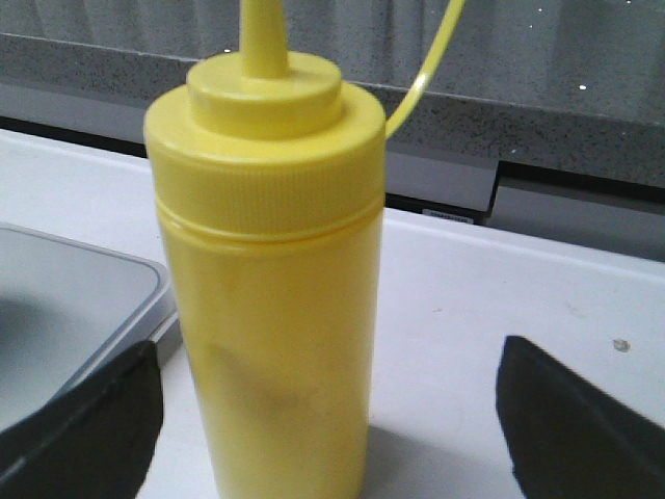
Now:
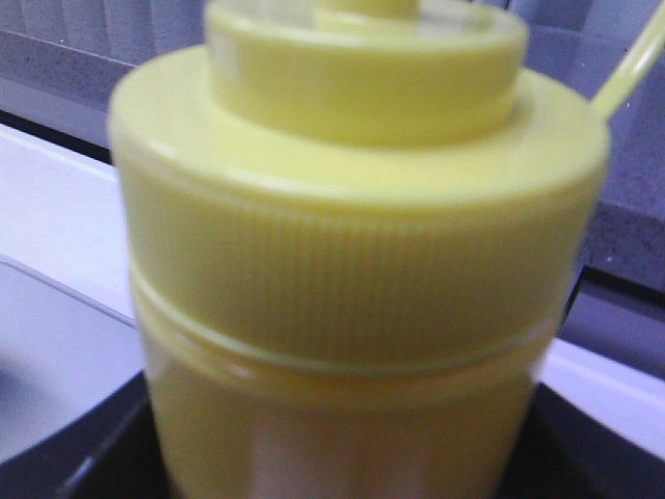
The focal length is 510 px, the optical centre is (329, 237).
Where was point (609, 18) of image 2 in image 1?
out of view
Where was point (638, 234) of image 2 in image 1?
[532, 126]
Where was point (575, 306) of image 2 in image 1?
[497, 199]
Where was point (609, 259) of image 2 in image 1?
[513, 151]
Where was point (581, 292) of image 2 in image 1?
[499, 186]
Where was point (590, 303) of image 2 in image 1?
[508, 193]
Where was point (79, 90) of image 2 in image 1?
[35, 81]
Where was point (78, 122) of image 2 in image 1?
[38, 112]
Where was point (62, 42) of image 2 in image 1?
[11, 38]
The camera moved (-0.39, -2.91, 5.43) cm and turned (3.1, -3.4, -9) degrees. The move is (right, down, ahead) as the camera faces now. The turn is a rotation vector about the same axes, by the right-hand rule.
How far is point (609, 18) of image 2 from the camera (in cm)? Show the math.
Match in image 1: out of view, so can't triangulate
Estimated depth ≈ 78.8 cm
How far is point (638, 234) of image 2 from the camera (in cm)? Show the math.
Match in image 1: (532, 126)
Lens distortion: small
With the camera's turn undone = (532, 126) rotated by (-3.1, 3.4, 9) degrees = (579, 188)
Shift in x = 579 - 638 = -59 px
Pixels from centre = 579 - 329 = 250 px
Depth = (focal length * move right - pixels from centre * move ahead) / shift = (510 * (-0.39) - 250 * 5.43) / (-59) = (-198.9 - 1357.5) / (-59) = -1556.4 / (-59) = 26.4 cm
